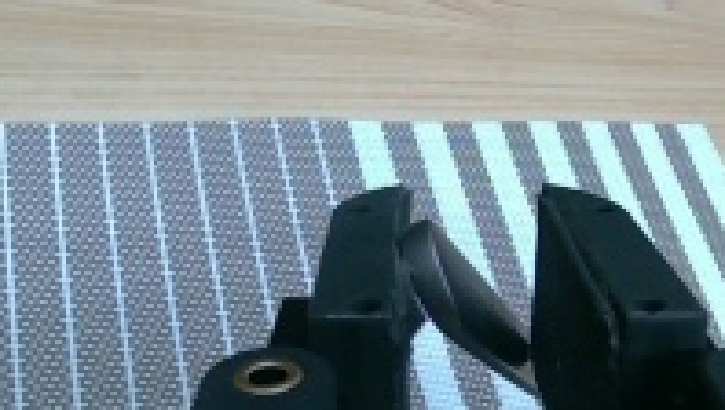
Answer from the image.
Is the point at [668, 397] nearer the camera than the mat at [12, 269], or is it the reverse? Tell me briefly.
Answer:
Should be the point at [668, 397].
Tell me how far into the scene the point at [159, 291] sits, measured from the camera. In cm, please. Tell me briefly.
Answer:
The depth is 22 centimeters.
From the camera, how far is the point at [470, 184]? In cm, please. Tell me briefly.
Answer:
That's 26 centimeters.
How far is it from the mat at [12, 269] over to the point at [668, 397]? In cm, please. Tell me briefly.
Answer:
Straight line: 18 centimeters.
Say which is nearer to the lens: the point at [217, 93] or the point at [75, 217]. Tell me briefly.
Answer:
The point at [75, 217] is closest.
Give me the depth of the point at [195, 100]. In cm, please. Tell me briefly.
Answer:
25 centimeters, roughly.
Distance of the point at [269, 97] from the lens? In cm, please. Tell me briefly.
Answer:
26 centimeters.
